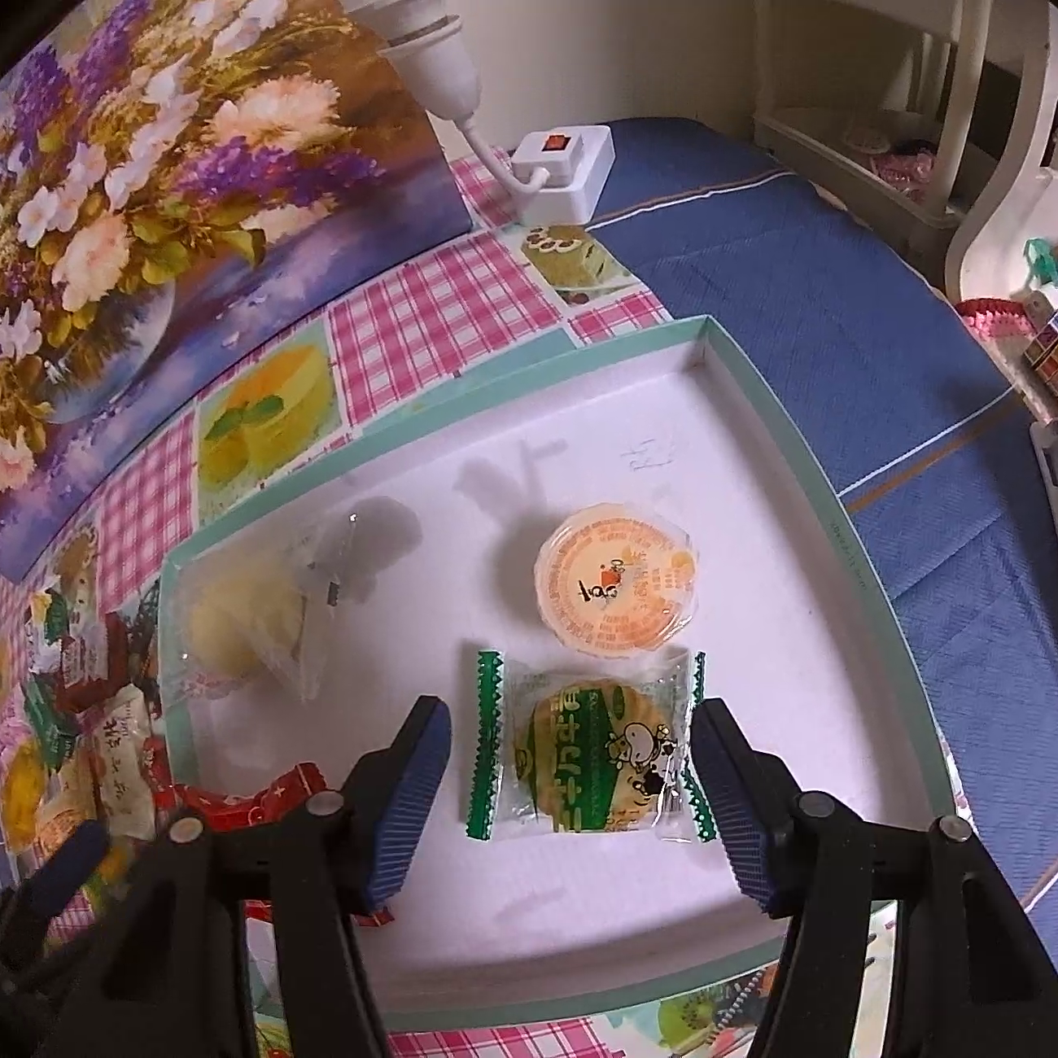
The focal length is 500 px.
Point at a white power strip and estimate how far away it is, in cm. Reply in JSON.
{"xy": [565, 171], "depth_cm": 23.2}
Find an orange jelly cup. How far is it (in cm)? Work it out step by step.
Position in the image: (618, 578)
Edges: (533, 578), (695, 584)
Size in the image = √((695 − 533)² + (584 − 578)²) = 162 px
Real size ≈ 4.9 cm
Depth = focal length × real size / size in the image = 500 × 4.9 / 162 = 15.1 cm
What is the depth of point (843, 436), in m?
0.20
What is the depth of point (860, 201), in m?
0.27
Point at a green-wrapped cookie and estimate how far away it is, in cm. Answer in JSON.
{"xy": [597, 753], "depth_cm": 15.0}
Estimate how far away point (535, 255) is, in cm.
26.2
